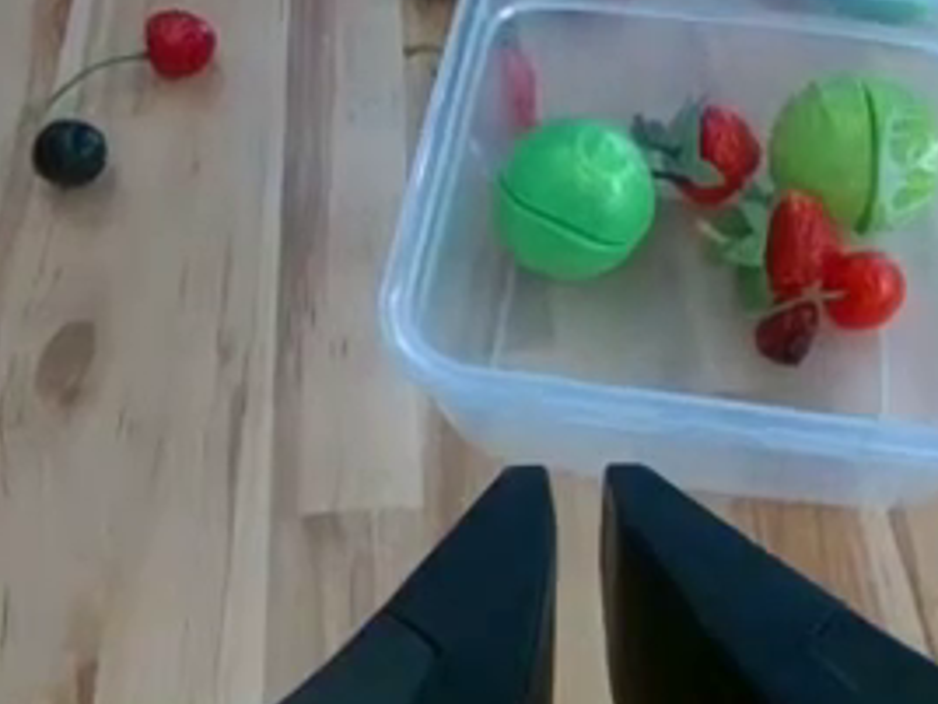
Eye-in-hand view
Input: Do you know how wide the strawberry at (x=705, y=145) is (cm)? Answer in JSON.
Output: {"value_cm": 3.4}
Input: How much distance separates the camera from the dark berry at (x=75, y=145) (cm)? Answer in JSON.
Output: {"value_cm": 39.6}
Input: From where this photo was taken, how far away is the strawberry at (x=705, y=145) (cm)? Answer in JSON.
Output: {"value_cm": 38.5}
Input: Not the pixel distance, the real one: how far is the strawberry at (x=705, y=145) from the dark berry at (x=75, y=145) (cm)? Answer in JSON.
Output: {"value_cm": 21.7}
